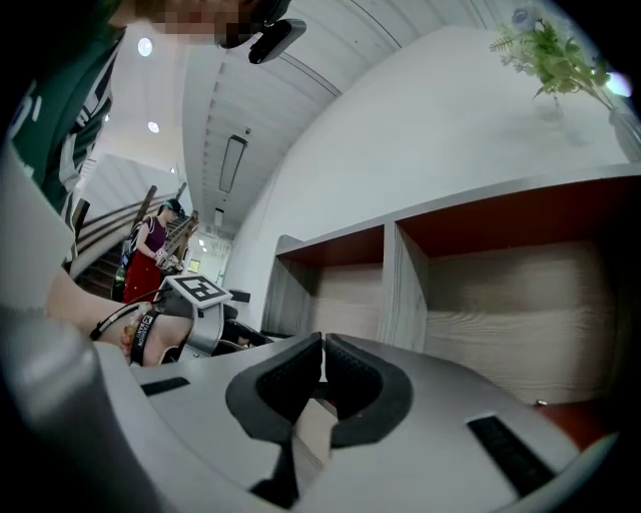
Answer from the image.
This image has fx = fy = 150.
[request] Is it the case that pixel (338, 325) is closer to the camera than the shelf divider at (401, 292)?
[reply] No
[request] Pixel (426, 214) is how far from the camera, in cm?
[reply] 12.2 cm
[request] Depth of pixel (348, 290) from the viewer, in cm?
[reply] 34.4 cm
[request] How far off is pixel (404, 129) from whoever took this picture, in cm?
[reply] 33.6 cm
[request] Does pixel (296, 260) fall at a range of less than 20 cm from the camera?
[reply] No
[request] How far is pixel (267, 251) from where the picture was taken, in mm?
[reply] 972 mm
